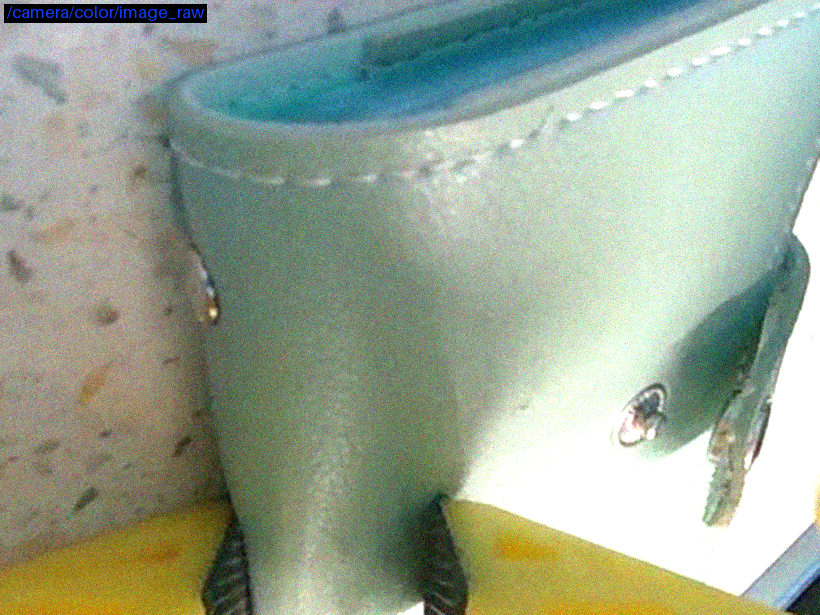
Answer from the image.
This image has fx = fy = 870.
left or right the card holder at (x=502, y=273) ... right
